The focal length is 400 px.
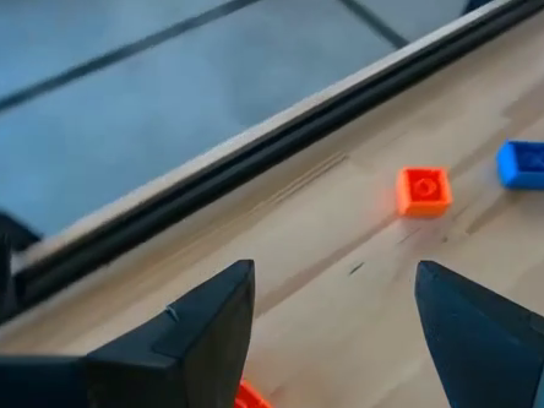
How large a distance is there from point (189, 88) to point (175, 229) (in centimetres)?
133.2

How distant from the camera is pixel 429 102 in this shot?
1.158 ft

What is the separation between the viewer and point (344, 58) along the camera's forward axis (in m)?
1.571

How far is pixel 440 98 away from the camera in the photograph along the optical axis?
1.162 ft

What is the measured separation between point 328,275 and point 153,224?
0.431 feet

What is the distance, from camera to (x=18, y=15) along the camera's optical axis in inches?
70.81

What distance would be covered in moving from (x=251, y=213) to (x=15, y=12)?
6.662ft

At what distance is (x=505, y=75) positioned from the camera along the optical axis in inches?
14.40

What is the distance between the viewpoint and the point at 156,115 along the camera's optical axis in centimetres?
147.1

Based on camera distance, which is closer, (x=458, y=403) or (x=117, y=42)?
(x=458, y=403)

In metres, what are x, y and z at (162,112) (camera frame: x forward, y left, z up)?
(1.480, 0.393, 0.332)

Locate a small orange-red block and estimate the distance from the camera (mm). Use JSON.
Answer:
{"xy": [424, 190], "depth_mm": 287}

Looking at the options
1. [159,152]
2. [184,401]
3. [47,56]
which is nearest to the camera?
[184,401]

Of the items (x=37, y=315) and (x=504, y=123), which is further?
(x=504, y=123)

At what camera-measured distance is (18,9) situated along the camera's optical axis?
1822mm

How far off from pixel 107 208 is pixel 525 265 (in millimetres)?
309

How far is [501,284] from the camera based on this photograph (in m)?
0.266

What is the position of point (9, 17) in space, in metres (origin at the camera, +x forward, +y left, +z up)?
(1.792, 1.114, 0.792)
